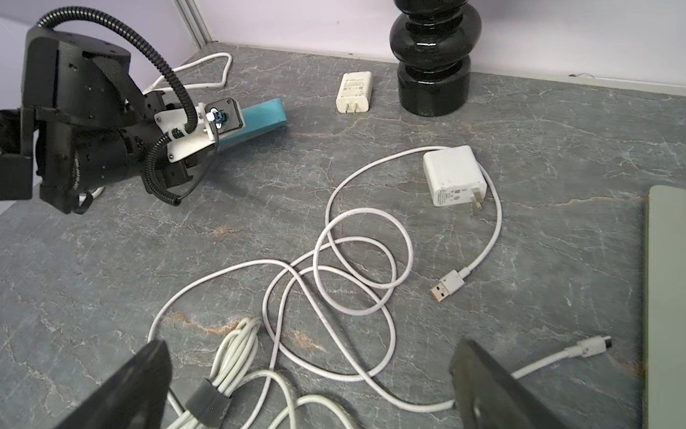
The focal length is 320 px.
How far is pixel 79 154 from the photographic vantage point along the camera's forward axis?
0.773ft

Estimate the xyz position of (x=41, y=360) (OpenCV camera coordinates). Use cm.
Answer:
(-32.6, 14.7, 33.1)

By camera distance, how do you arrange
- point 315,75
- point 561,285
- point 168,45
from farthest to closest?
point 168,45 → point 315,75 → point 561,285

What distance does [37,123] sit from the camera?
0.720 ft

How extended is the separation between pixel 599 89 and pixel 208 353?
504 mm

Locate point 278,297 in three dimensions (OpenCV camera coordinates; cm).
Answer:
(-6.6, 7.5, 32.7)

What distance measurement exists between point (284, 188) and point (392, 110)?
7.14 inches

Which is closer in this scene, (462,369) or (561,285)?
(462,369)

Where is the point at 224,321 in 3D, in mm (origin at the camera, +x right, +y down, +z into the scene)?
(-119, 98, 322)

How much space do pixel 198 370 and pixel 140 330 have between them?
87 millimetres

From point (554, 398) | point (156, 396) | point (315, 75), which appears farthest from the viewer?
point (315, 75)

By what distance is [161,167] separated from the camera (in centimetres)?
31.4

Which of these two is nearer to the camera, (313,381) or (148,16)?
(313,381)

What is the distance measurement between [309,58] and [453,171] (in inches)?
14.69

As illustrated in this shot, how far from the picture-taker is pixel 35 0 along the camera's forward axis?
452mm

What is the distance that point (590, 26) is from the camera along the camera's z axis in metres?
0.394

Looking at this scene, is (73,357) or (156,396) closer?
(156,396)

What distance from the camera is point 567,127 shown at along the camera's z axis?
0.380m

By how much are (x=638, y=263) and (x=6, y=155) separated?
48.7 cm

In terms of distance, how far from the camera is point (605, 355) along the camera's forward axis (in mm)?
263

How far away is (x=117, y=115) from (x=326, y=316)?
0.243 m

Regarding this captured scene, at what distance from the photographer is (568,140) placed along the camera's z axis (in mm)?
370

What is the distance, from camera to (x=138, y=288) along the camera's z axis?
36.0 cm
